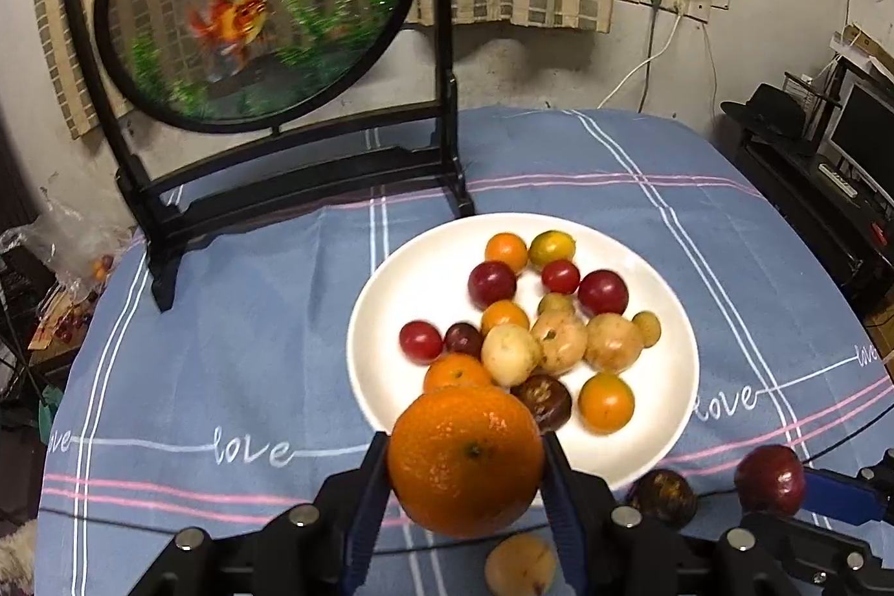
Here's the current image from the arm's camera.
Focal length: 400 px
Question: Wider than 10 cm? I mean the large orange mandarin at <465, 449>. True or false?
Answer: False.

Question: need distance the cherry tomato at <418, 338> to the large orange mandarin at <465, 449>
Tell me briefly.
Answer: Around 17.9 cm, point to point.

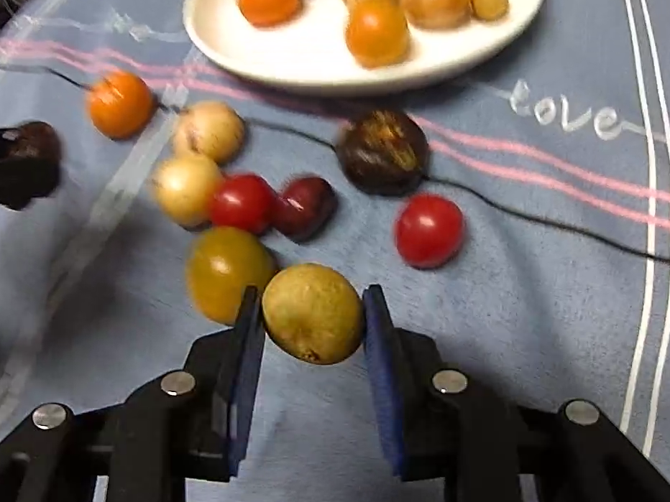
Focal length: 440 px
Question: need distance the white plate at <303, 54> to the bright red fruit at <243, 202>
Tell me briefly.
Answer: Around 12.1 cm, point to point.

